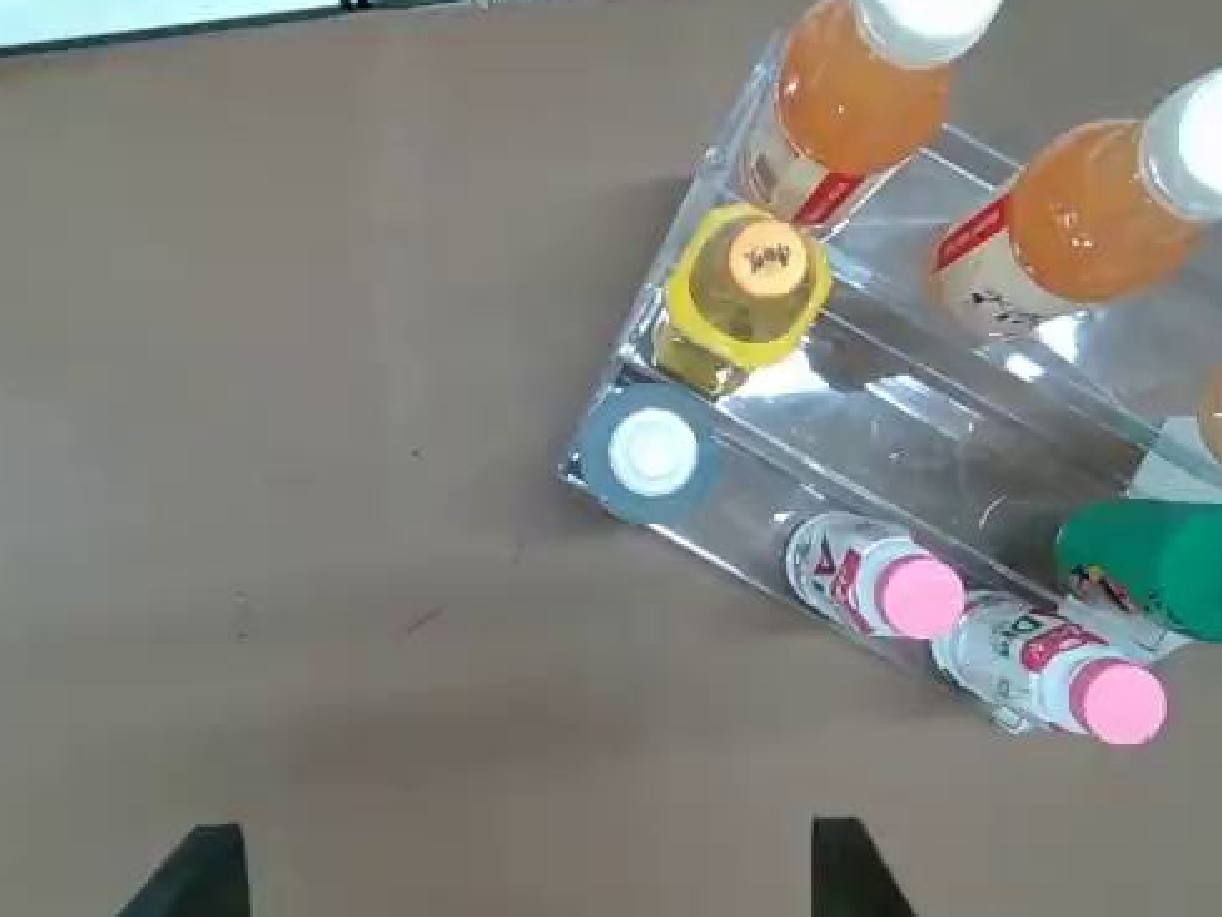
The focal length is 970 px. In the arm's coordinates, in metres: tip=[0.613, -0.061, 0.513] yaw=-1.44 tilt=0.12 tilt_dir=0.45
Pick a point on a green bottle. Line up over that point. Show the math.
Green bottle: at (1220, 572)
Spot straight below the gripper: (610, 566)
Error right in the picture ≈ 0.271 m
Error up in the picture ≈ 0.016 m
Picture right, in the arm's axes = (cos(yaw), sin(yaw)) = (cos(-1.44), sin(-1.44)) = (0.130, -0.991)
Picture up, in the arm's axes = (-sin(yaw), cos(yaw)) = (0.991, 0.130)
Move = error right × picture right + error up × picture up = 0.271 × (0.130, -0.991) + 0.016 × (0.991, 0.130) = (0.051, -0.266) m
New position = tip + move = (0.613, -0.061) + (0.051, -0.266) = (0.664, -0.327) m
Distance to move = √(0.051² + (-0.266)²) = 0.271 m
Already lined up (within 0.02 m)? 0.271 ≥ 0.02, so no
